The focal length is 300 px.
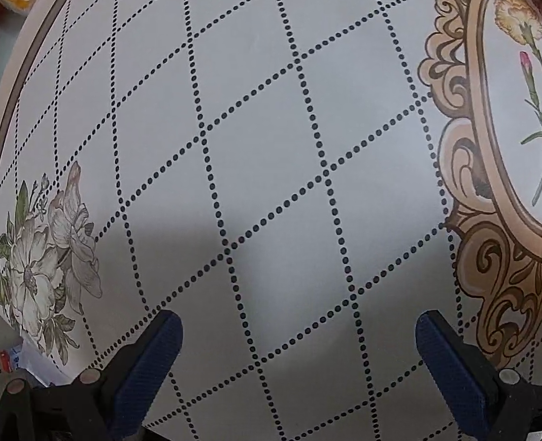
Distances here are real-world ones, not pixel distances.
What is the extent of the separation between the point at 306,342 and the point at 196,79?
0.512 feet

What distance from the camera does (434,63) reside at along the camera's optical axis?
13.4cm

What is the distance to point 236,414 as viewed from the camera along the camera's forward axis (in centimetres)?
15.6

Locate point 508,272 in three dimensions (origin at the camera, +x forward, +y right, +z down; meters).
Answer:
(0.132, 0.136, 0.030)

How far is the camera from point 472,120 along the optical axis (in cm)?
13.3

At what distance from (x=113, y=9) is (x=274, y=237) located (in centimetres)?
20.8

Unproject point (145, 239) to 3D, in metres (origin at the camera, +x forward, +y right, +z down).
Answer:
(0.161, -0.072, 0.011)

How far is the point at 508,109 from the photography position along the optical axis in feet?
0.419

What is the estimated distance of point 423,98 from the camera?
13.7 centimetres

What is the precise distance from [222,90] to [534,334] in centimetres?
24.6

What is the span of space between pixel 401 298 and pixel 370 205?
0.051 m

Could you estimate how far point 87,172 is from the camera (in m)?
0.166

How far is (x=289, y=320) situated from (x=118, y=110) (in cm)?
16.0

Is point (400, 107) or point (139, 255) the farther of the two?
point (139, 255)

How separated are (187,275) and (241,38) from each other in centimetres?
13.6

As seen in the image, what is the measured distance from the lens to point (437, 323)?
9.1cm

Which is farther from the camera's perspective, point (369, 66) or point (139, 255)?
point (139, 255)

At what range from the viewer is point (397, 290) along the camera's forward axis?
142 millimetres

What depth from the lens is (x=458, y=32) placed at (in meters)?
0.130

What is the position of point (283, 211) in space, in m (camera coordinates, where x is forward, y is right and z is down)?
(0.149, 0.006, -0.005)
